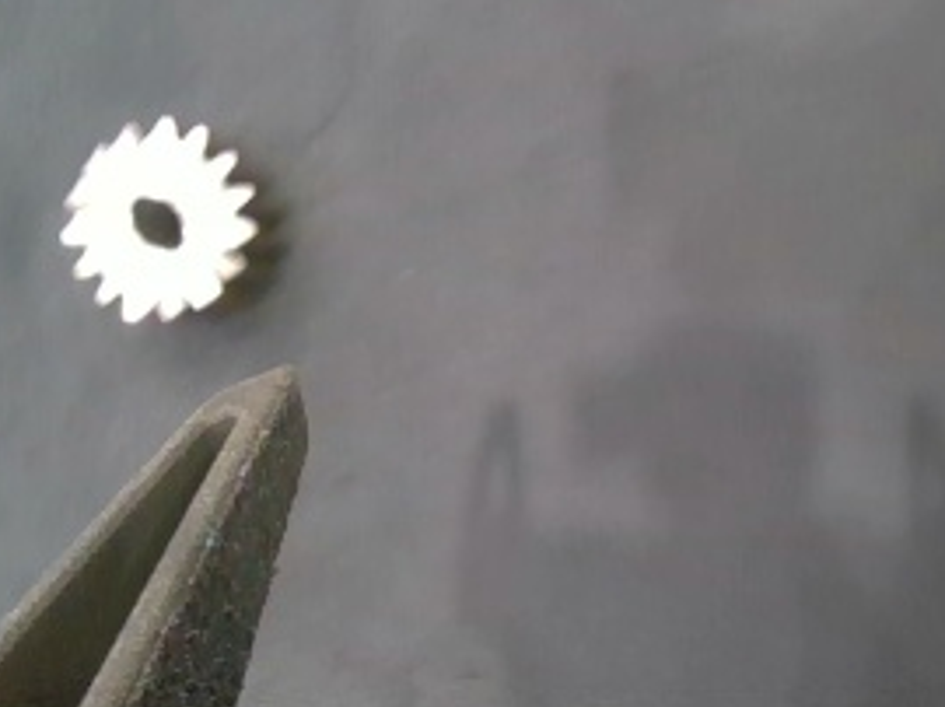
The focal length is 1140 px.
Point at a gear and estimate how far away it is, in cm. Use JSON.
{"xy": [159, 229], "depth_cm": 26.7}
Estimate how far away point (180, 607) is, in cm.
9.0
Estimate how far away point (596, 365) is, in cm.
28.2
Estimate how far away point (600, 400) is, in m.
0.28
